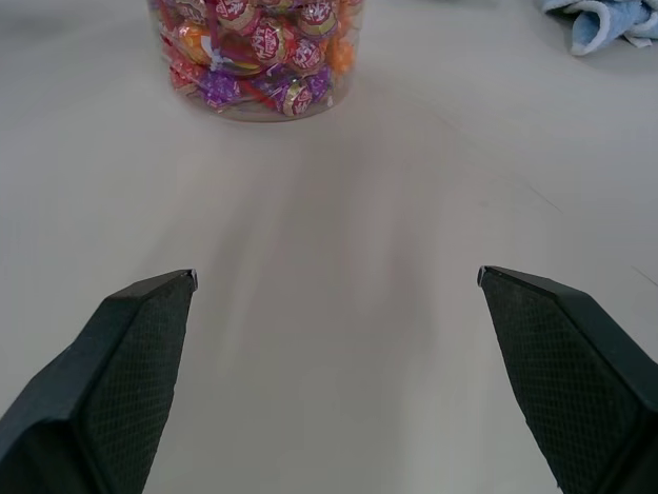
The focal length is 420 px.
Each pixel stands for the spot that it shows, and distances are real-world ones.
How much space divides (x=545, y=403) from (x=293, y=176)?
0.686ft

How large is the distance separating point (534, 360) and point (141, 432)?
72 millimetres

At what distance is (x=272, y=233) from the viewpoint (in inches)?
8.82

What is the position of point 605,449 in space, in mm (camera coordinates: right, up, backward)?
(41, -30, -62)

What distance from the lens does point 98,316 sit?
0.07m

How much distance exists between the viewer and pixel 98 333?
66mm

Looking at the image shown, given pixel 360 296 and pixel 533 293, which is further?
pixel 360 296

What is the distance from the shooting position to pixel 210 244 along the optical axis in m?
0.21

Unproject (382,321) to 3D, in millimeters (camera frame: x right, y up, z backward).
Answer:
(24, -34, -191)

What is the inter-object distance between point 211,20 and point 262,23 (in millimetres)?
29

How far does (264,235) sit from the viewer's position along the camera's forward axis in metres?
0.22

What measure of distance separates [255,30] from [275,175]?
0.08m

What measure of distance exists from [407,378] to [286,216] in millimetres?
110

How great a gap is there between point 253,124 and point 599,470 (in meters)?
0.28

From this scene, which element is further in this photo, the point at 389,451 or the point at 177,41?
the point at 177,41

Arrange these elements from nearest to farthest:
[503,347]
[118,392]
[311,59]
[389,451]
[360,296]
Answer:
1. [118,392]
2. [503,347]
3. [389,451]
4. [360,296]
5. [311,59]

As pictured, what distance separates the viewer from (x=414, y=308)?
0.20m

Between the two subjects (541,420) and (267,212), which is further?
(267,212)

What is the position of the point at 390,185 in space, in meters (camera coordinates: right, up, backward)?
(0.038, 0.038, -0.262)

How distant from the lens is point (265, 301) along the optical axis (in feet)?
0.64

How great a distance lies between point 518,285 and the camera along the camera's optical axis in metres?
0.09

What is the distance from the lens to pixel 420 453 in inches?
5.97

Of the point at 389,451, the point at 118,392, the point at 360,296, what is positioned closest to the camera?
the point at 118,392
